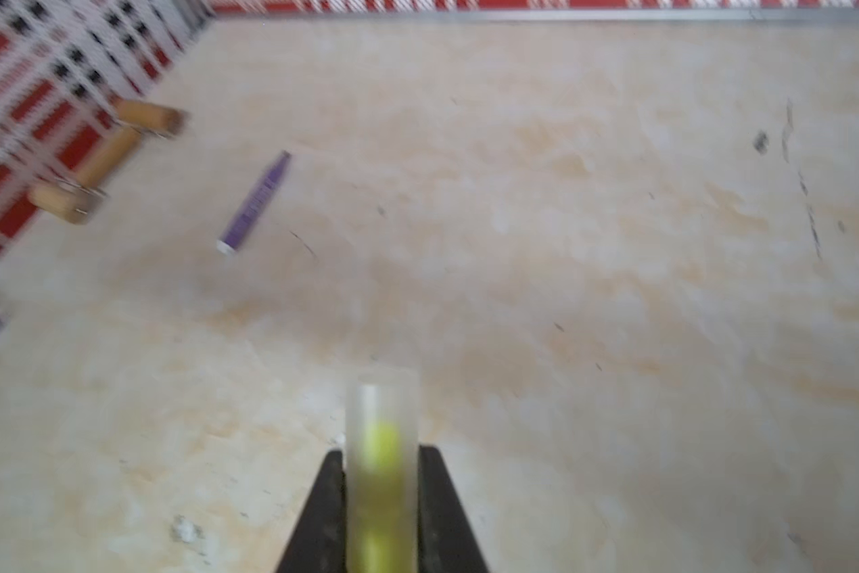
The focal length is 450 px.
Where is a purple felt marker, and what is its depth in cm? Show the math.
Location: (264, 191)
Edges: (223, 252), (288, 152)
Span in pixels = √((288 - 223)² + (252 - 152)²) = 119 px
Physical span ≈ 12.5 cm
Depth = focal length × physical span / span in pixels = 450 × 12.5 / 119 = 47.3 cm
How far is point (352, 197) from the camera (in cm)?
44.8
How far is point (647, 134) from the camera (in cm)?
40.1
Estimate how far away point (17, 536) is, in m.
0.341
